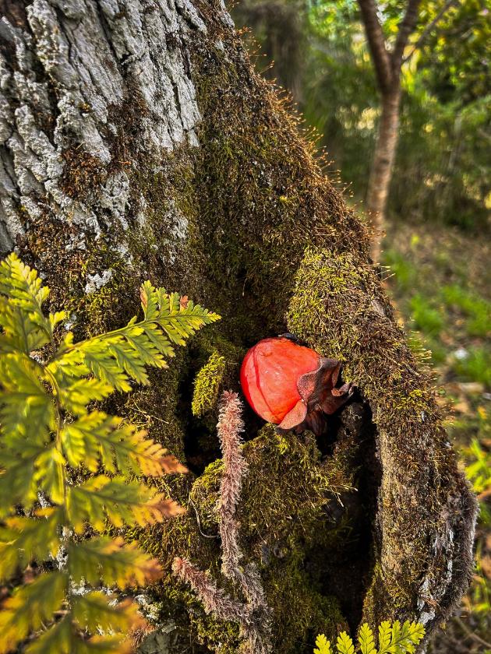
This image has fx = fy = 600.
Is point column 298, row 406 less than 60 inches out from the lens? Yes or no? yes
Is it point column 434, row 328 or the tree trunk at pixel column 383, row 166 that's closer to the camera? The tree trunk at pixel column 383, row 166 is the nearer one.
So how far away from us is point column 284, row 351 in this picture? I'd say 40.2 inches.
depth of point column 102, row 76 It's about 35.6 inches away.
